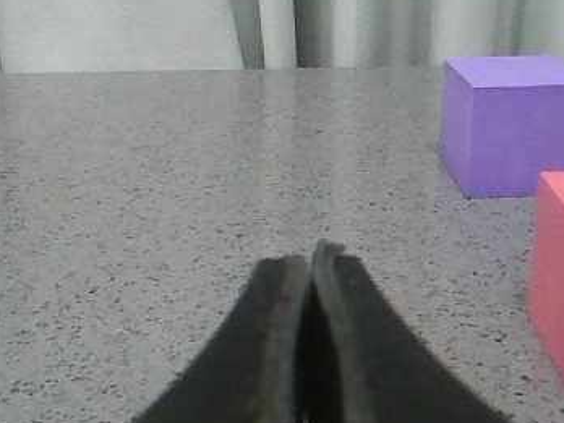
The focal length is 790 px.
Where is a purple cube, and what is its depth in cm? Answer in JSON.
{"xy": [516, 111], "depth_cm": 39.3}
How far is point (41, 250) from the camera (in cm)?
36.0
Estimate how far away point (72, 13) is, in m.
0.642
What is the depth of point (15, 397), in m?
0.263
